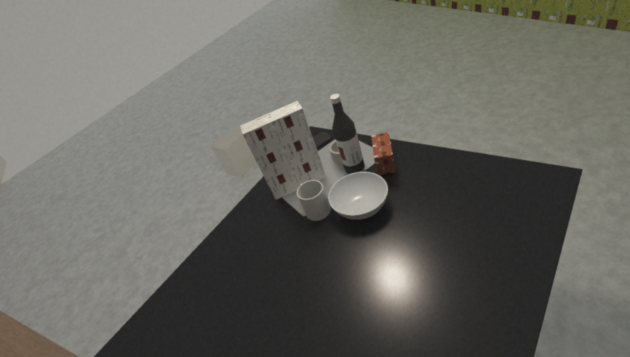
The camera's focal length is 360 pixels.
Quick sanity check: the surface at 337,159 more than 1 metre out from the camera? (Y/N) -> Y
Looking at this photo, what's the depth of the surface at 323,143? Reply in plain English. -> It's roughly 1.49 metres from the lens.
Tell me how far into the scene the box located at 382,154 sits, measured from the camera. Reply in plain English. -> The depth is 1.21 metres.
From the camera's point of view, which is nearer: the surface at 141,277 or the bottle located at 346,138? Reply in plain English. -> It looks like the bottle located at 346,138 is nearer.
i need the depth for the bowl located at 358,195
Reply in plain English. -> I'd estimate 1.21 metres.
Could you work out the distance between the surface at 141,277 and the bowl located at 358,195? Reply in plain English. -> That's roughly 1.86 metres.
